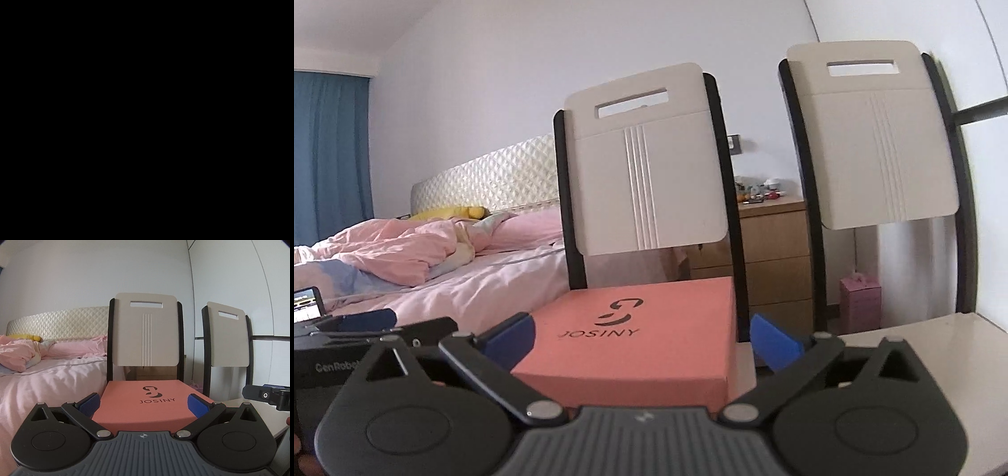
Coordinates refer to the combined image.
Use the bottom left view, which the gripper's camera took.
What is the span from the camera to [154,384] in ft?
1.647

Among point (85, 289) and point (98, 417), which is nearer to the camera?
point (98, 417)

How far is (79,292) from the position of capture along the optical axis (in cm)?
129.6

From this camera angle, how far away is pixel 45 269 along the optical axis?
1.189 metres

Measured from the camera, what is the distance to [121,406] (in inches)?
11.58

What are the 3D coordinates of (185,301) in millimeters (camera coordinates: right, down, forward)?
(491, -701, 1408)

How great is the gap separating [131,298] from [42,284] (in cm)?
164.7

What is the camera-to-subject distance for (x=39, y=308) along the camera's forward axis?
49.59 inches

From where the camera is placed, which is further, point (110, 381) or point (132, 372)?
point (132, 372)

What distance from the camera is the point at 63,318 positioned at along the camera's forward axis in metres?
1.230

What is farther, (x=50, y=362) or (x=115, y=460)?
(x=50, y=362)

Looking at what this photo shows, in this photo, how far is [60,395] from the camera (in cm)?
25.7

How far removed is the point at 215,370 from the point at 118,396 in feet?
3.193

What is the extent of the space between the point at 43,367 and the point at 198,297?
152.9 centimetres

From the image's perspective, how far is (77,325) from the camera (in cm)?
124.6

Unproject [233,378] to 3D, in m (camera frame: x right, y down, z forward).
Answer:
(0.636, 0.120, 0.797)

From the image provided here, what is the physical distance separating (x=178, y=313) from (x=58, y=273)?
169.3 cm
